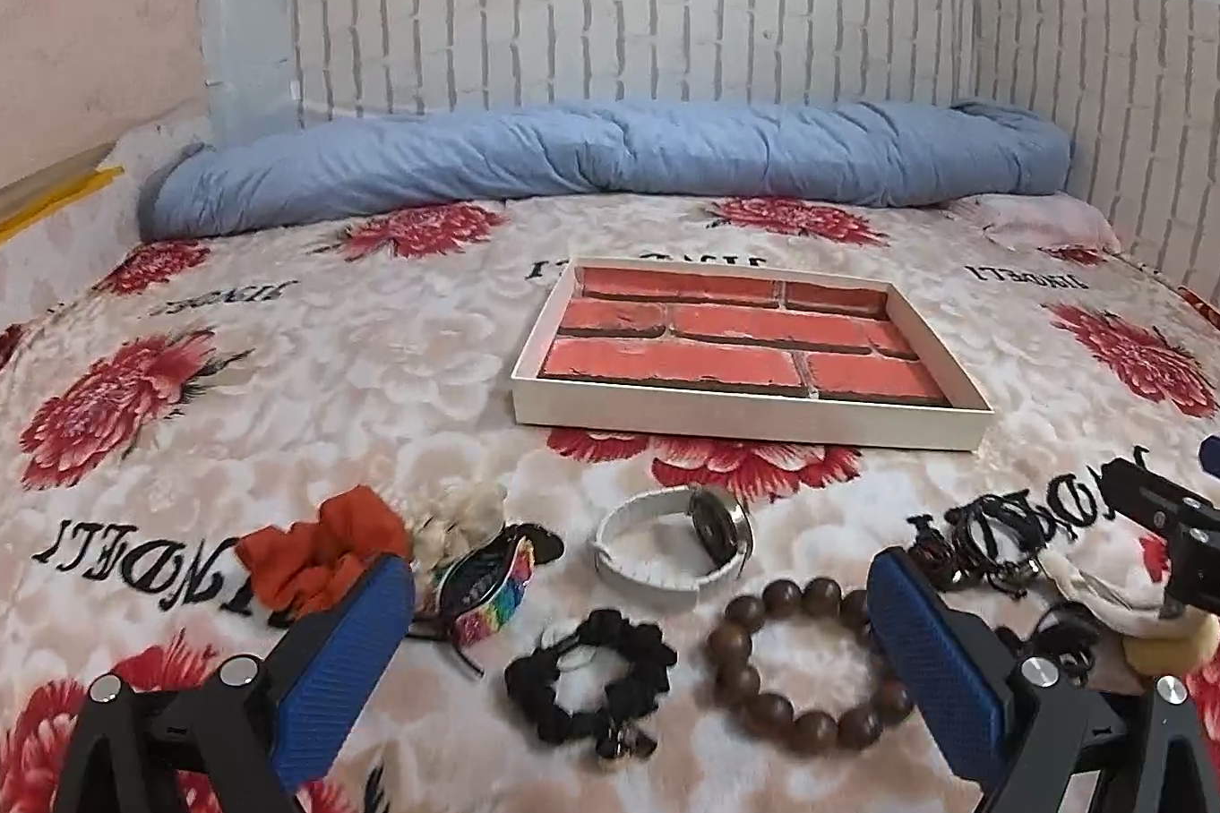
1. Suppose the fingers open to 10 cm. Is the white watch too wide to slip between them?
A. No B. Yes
A. No
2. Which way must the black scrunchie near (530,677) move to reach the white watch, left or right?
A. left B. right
B. right
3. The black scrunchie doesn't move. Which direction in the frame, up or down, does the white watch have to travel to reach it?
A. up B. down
B. down
